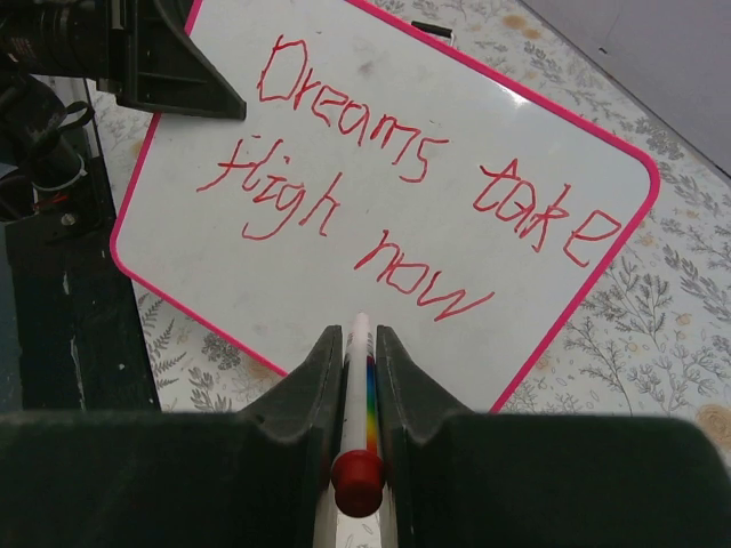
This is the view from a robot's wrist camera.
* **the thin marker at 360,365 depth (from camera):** 4.9 in
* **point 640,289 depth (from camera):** 18.9 in
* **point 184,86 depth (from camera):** 12.9 in
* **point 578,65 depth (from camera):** 26.3 in
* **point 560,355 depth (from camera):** 17.5 in
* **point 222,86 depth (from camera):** 12.8 in
